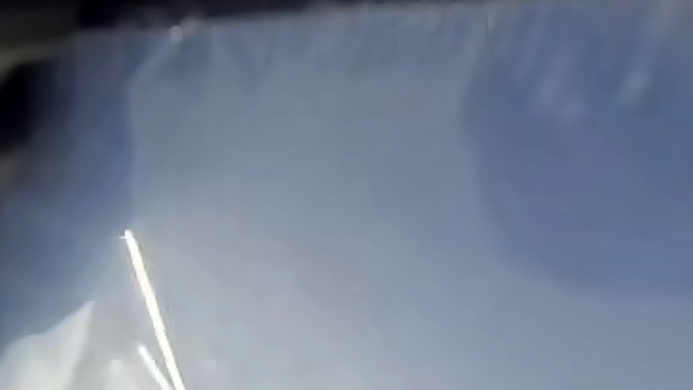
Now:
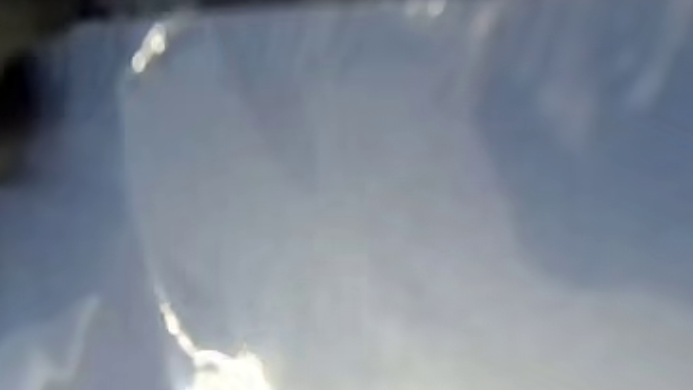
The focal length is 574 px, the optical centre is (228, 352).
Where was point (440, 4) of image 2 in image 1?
moved
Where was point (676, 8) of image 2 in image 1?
on the gripper
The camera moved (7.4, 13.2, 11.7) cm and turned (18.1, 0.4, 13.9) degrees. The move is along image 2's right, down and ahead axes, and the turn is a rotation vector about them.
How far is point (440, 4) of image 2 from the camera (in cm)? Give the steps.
In image 1: it moved, so can't triangulate
Estimated depth ~ 8.3 cm
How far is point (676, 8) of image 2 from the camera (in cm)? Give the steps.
In image 1: it moves with the camera, so can't triangulate
Estimated depth ~ 7.0 cm
